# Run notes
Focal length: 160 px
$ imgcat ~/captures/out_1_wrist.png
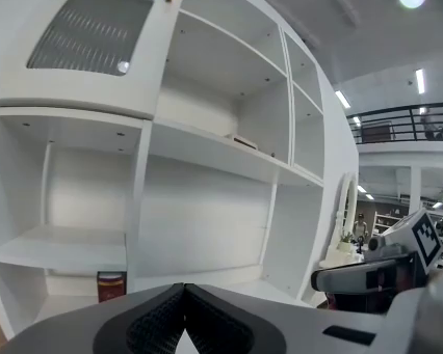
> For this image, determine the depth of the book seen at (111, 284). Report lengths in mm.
171
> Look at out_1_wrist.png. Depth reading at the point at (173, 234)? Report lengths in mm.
538
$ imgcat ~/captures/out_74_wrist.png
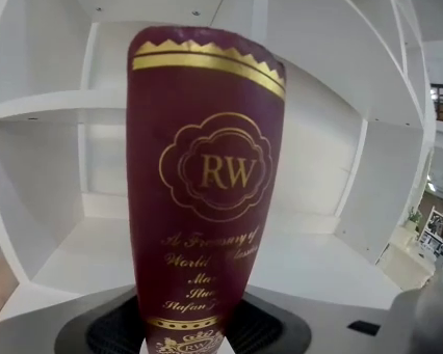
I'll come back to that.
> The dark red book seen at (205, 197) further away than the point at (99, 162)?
no
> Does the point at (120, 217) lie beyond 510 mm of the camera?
no
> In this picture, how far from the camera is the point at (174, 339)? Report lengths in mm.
47
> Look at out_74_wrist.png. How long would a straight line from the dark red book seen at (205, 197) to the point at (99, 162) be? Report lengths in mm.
443
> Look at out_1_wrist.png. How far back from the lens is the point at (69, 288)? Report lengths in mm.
257
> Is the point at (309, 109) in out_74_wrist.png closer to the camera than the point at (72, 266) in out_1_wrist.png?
no
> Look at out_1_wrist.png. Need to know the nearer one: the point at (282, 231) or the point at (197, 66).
point at (197, 66)
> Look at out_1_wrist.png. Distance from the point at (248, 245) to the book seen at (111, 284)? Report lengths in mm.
682
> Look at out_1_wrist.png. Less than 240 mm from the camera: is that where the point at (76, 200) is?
no
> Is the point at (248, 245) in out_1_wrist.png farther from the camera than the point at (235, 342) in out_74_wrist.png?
yes
